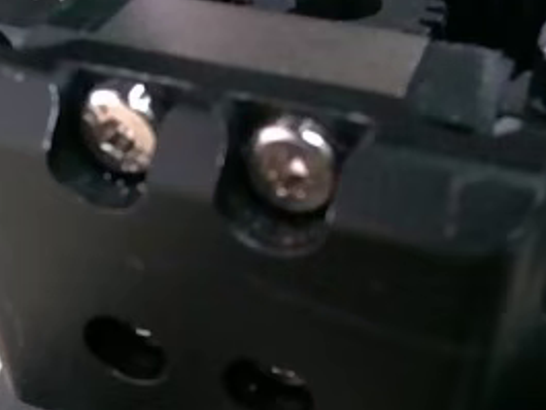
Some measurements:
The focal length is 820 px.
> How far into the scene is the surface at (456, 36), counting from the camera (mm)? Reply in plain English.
The surface at (456, 36) is at a depth of 71 mm.
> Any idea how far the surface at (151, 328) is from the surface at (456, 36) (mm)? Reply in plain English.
As the crow flies, the surface at (151, 328) to the surface at (456, 36) is 37 mm.
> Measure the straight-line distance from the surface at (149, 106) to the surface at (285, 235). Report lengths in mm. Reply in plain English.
The 3D distance between the surface at (149, 106) and the surface at (285, 235) comes to 12 mm.
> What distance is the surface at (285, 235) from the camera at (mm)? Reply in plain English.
The range from the camera to the surface at (285, 235) is 51 mm.
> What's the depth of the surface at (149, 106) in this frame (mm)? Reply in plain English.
From the look of it, the surface at (149, 106) is 51 mm from the camera.
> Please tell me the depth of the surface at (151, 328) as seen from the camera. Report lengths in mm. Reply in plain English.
Seen from the camera, the surface at (151, 328) lies at a depth of 55 mm.
